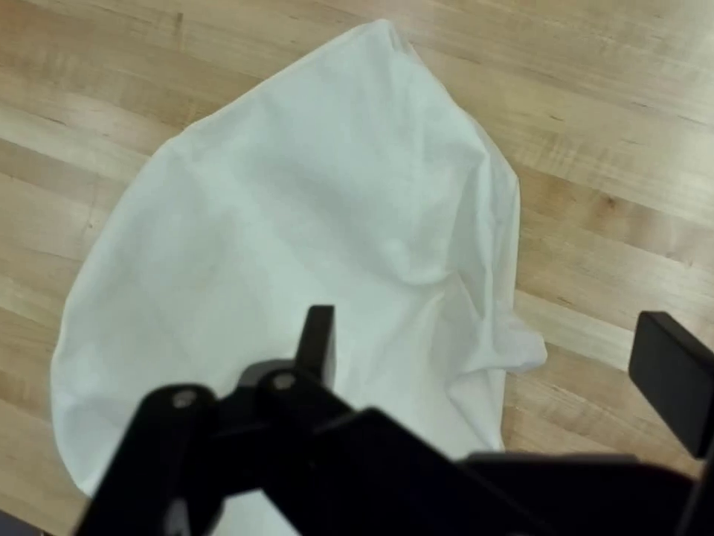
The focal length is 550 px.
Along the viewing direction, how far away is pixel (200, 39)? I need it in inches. 15.5 inches.
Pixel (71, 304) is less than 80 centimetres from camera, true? Yes.
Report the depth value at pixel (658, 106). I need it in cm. 33.2 centimetres.
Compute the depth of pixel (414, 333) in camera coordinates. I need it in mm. 321 millimetres.
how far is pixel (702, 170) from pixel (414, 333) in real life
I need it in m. 0.208 metres.
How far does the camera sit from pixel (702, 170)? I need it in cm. 33.0 centimetres.
